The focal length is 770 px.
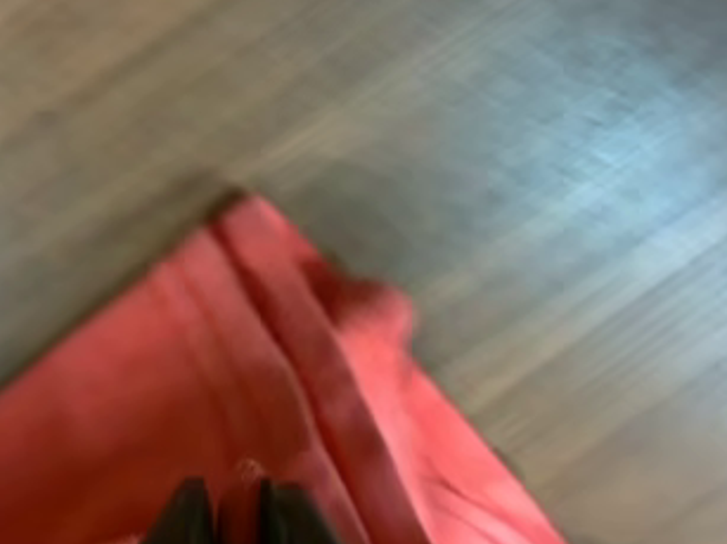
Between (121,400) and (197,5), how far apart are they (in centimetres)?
8.6

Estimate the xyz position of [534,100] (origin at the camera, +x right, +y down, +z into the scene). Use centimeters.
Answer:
(3.7, -3.8, 17.5)

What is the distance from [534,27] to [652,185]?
5.2 centimetres

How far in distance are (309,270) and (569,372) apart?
0.265 ft

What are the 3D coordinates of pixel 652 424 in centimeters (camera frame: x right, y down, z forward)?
(7.8, 4.2, 22.7)

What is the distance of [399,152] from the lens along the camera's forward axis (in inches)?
6.66

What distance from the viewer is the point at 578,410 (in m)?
0.216

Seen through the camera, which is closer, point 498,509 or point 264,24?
point 264,24

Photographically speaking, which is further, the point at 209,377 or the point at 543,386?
the point at 543,386

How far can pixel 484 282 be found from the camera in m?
0.190

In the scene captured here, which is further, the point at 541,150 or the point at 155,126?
the point at 541,150

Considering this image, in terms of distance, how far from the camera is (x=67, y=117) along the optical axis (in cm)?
14.3

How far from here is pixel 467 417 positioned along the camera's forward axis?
0.205 meters

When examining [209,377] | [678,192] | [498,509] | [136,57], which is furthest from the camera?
[498,509]

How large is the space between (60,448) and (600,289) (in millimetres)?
135

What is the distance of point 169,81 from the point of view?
0.482 ft

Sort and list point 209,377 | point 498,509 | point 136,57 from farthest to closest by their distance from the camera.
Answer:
point 498,509 > point 209,377 > point 136,57

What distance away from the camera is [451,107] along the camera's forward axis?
169 mm

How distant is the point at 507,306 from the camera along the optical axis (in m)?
0.195

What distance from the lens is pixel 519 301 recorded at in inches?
7.70

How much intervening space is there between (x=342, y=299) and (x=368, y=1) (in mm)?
64

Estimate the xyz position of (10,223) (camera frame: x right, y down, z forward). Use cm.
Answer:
(-7.2, -1.0, 14.7)

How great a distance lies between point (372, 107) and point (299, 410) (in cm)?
6.7
